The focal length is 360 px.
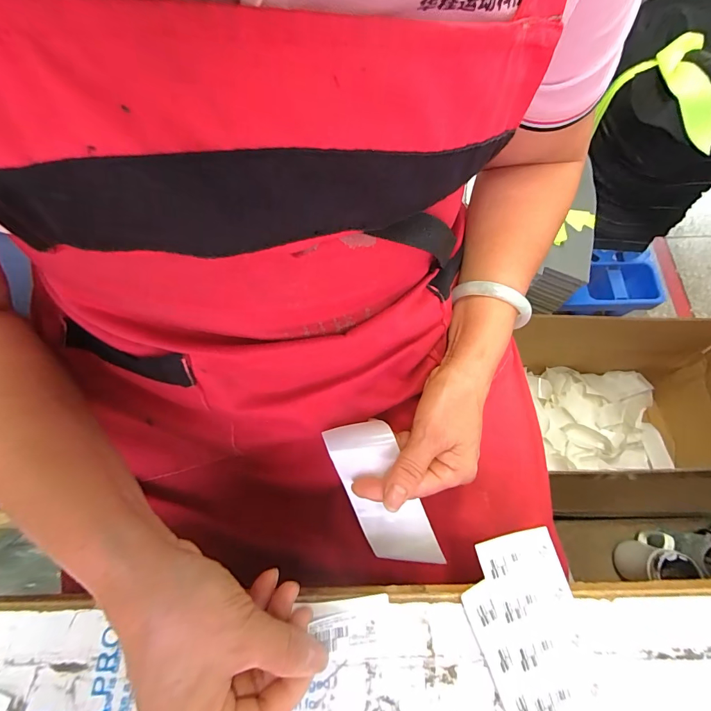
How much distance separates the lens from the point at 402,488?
258mm

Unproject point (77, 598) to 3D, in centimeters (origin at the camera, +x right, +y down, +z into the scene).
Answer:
(-19.5, 17.1, 27.4)

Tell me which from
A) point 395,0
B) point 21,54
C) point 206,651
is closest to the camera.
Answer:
point 21,54

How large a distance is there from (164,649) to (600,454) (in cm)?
104.7

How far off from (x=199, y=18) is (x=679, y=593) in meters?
0.412

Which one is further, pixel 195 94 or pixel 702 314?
pixel 702 314

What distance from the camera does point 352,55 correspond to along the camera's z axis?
0.138m

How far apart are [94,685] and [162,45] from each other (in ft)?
1.177

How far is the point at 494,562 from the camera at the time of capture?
25.2cm

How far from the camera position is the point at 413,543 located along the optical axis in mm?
299

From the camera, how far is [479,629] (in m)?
0.242

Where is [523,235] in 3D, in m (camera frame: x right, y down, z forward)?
(0.141, -0.100, 0.295)

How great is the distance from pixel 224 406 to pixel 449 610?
0.207 metres

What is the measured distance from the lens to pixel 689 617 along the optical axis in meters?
0.242

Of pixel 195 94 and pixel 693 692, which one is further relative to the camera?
pixel 693 692

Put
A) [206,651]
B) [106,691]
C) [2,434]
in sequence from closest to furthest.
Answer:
[206,651], [2,434], [106,691]

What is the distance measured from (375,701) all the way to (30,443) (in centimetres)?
25.9

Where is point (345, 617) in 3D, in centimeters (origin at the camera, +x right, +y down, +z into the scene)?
(-0.5, 16.9, 24.4)

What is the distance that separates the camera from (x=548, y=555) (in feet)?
0.808

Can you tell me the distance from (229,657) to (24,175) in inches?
9.17

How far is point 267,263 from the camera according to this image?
20.6cm

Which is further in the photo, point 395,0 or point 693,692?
point 693,692

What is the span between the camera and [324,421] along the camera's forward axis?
297 mm
